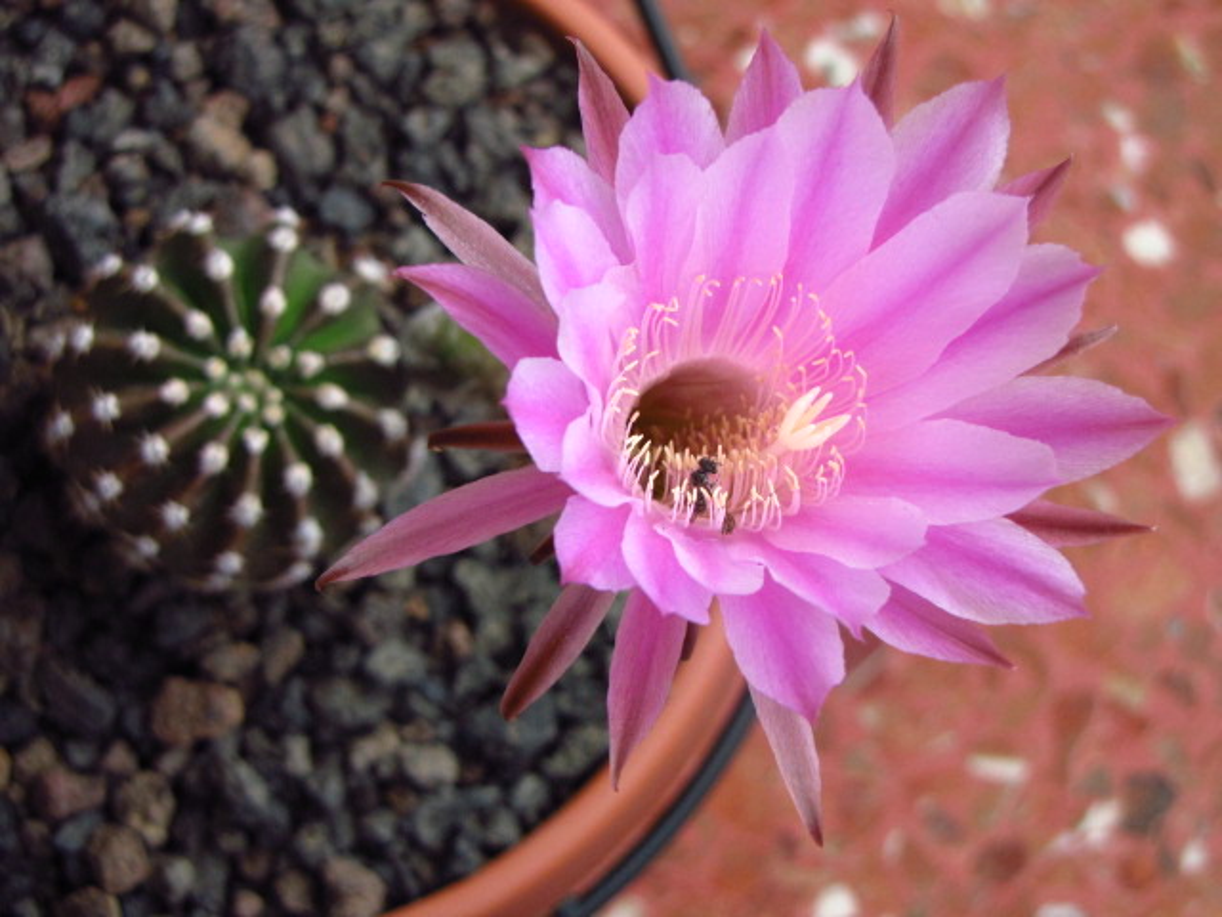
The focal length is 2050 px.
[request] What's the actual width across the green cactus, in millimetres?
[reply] 55 millimetres
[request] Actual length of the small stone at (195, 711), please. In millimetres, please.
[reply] 15 millimetres
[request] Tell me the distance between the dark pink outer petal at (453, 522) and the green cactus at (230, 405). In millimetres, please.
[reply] 56 millimetres
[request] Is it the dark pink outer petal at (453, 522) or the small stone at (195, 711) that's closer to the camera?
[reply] The dark pink outer petal
